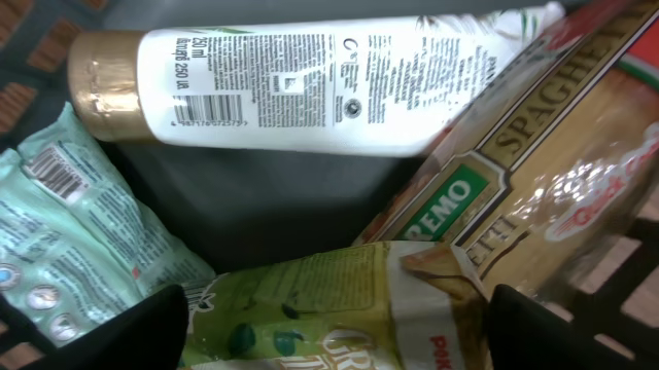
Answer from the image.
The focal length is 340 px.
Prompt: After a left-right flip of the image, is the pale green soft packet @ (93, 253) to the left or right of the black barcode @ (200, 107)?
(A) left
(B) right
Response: B

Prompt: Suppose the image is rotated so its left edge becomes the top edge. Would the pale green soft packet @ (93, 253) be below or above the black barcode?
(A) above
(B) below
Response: A

